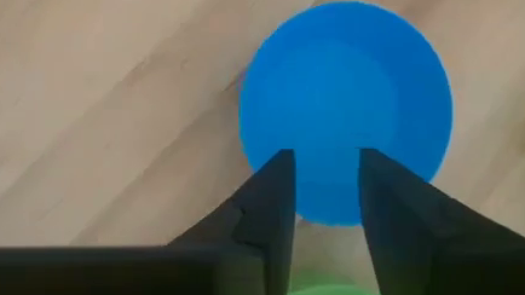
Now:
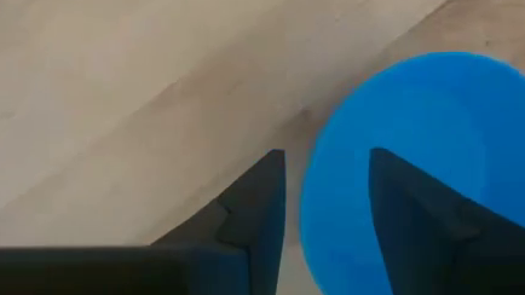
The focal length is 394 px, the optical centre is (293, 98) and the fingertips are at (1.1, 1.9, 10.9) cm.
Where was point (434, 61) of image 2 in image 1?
[328, 11]
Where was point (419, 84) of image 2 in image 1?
[322, 31]
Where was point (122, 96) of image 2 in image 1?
[100, 78]
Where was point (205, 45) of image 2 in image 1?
[158, 32]
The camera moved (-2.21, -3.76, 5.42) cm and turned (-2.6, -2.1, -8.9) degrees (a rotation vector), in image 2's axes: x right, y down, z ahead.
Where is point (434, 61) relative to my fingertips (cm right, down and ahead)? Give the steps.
Same point in image 1: (328, 11)
Lens distortion: small
Corrected for the turn = (328, 11) rotated by (2.6, 2.1, 8.9) degrees = (358, -1)
Disparity in x = 358 - 434 = -76 px
Pixels from centre = 358 - 293 = 65 px
Depth = (focal length * move right - pixels from centre * move ahead) / disparity = (394 * (-2.21) - 65 * 5.42) / (-76) = (-870.74 - 352.3) / (-76) = -1223.04 / (-76) = 16.1 cm
Right of the camera = (x - centre x) * depth / focal length = (434 - 293) * 16.1 / 394 = 5.8 cm
Down from the camera = (y - centre y) * depth / focal length = (61 - 98) * 16.1 / 394 = -1.5 cm
Offset = (right, down, depth) - fingertips = (5.8, -1.5, 16.1) - (1.1, 1.9, 10.9) = (4.7, -3.4, 5.2) cm
Would the fingertips close on that exact spot? no
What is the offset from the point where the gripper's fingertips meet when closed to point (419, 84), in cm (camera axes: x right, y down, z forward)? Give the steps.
Same point in image 1: (322, 31)
Lens distortion: small
Corrected for the turn = (322, 31) rotated by (2.6, 2.1, 8.9) degrees = (348, 19)
Disparity in x = 348 - 419 = -71 px
Pixels from centre = 348 - 293 = 55 px
Depth = (focal length * move right - pixels from centre * move ahead) / disparity = (394 * (-2.21) - 55 * 5.42) / (-71) = (-870.74 - 298.1) / (-71) = -1168.84 / (-71) = 16.5 cm
Right of the camera = (x - centre x) * depth / focal length = (419 - 293) * 16.5 / 394 = 5.3 cm
Down from the camera = (y - centre y) * depth / focal length = (84 - 98) * 16.5 / 394 = -0.6 cm
Offset = (right, down, depth) - fingertips = (5.3, -0.6, 16.5) - (1.1, 1.9, 10.9) = (4.2, -2.5, 5.6) cm
Would the fingertips close on that exact spot? no
